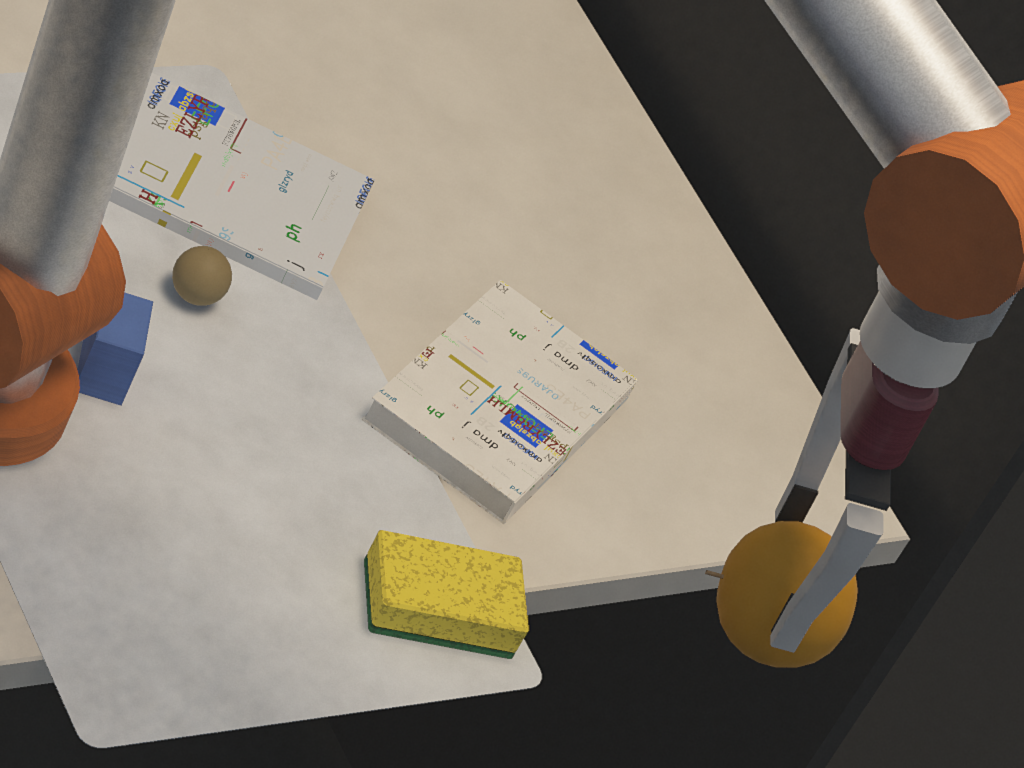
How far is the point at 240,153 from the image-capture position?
284.7cm

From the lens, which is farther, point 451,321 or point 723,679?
point 723,679

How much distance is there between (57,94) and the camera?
2.41 metres

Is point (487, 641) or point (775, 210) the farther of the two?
point (775, 210)

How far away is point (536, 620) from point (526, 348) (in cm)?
55.9

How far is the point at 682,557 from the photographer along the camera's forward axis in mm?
2752

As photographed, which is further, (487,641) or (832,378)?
(487,641)

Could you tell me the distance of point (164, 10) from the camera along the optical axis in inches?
93.58

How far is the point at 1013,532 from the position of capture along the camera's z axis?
4.12 metres

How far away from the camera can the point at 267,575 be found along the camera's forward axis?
8.532ft

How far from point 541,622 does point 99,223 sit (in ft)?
2.98

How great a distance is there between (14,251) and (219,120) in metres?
0.41

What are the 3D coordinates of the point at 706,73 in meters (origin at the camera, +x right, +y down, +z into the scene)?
(0.144, -0.231, 3.058)

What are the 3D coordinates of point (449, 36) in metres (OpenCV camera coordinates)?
(-0.046, -0.257, 3.044)

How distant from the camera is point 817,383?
9.771 ft

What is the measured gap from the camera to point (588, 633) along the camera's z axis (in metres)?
3.26

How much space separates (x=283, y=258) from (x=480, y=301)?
13.9 centimetres
